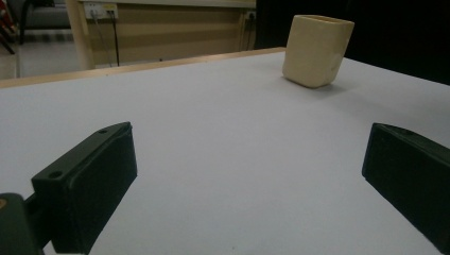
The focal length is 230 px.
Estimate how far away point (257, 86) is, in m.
0.40
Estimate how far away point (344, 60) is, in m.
0.61
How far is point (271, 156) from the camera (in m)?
0.24
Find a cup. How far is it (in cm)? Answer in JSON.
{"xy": [319, 34], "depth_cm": 36.5}
